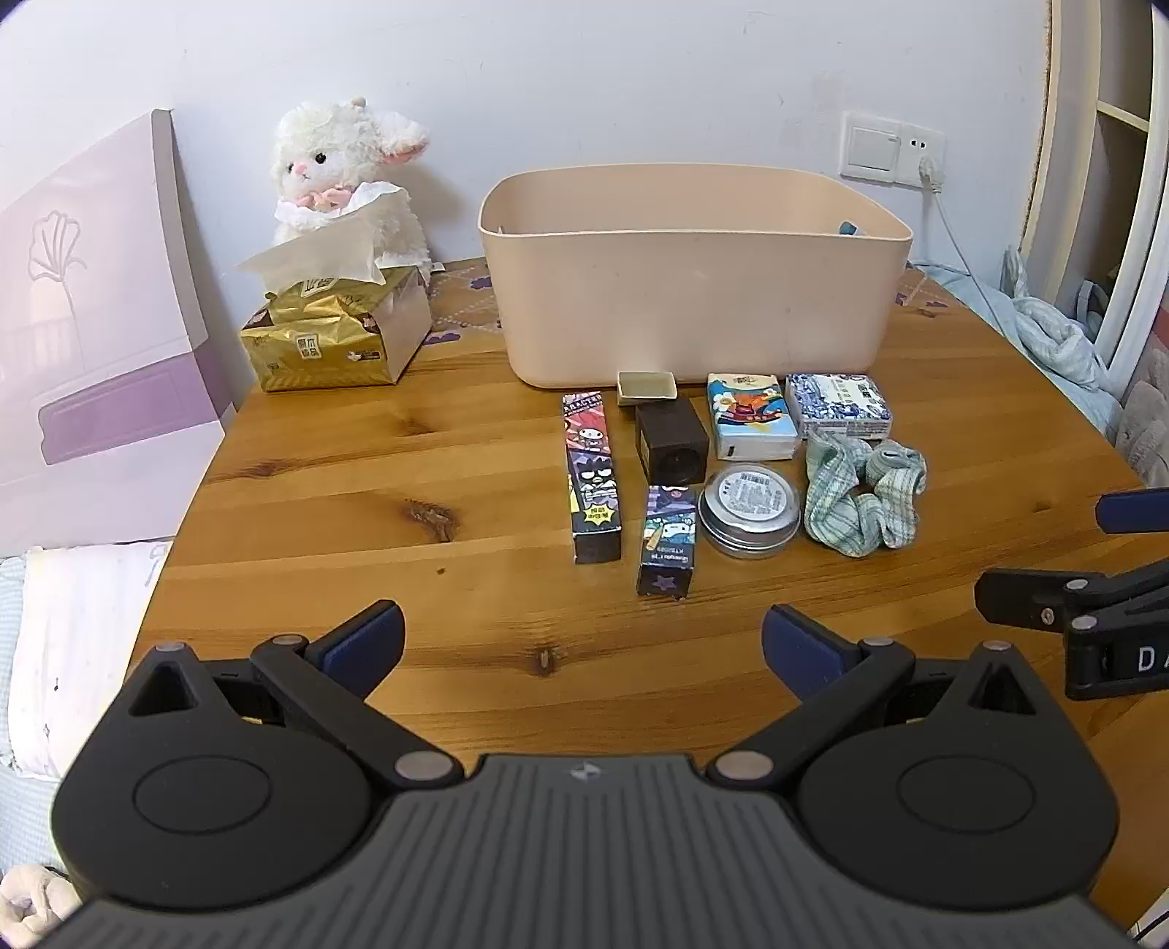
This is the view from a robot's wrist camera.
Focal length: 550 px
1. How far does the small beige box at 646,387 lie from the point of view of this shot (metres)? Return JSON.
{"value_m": 0.30}
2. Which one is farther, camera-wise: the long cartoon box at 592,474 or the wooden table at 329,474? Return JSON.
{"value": "wooden table"}
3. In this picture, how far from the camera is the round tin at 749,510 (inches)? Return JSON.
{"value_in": 10}
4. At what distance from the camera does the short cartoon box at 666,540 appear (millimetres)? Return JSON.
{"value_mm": 245}
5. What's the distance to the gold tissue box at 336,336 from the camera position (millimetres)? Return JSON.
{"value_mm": 368}
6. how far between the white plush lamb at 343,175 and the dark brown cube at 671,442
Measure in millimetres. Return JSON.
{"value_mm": 386}
